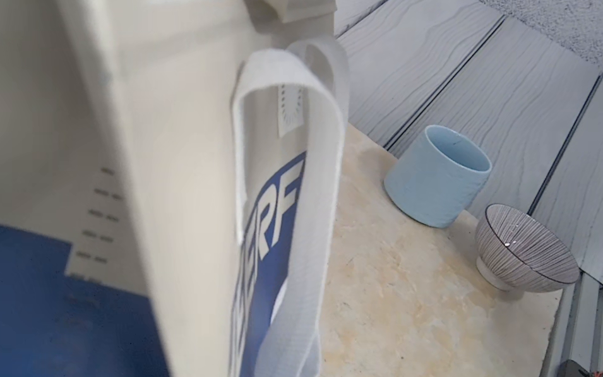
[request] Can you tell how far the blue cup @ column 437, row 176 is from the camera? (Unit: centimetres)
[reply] In this image, the depth of the blue cup @ column 437, row 176 is roughly 55.7 cm.
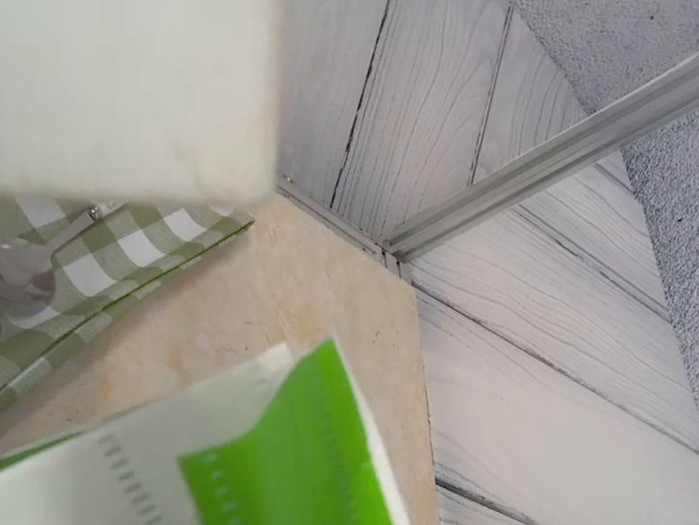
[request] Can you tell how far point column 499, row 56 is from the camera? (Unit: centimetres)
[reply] In this image, the depth of point column 499, row 56 is roughly 54.9 cm.
